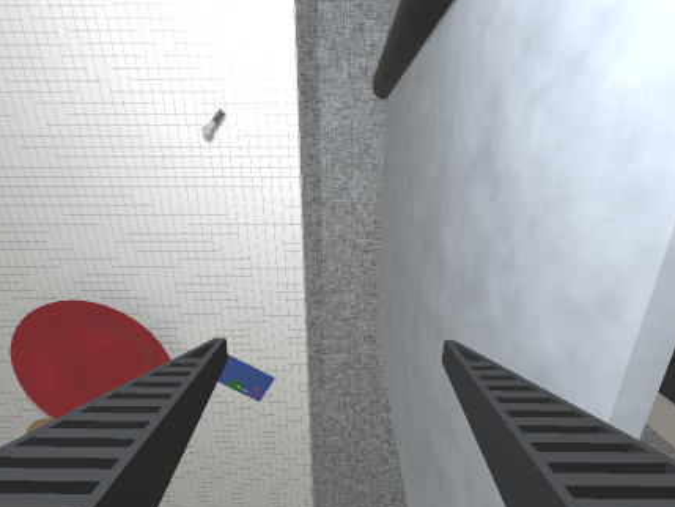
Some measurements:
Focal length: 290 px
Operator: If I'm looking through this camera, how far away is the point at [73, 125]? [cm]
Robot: 35.1 centimeters
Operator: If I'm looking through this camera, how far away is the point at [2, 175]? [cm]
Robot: 37.2 centimeters
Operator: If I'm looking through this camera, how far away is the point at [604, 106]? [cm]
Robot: 16.0 centimeters
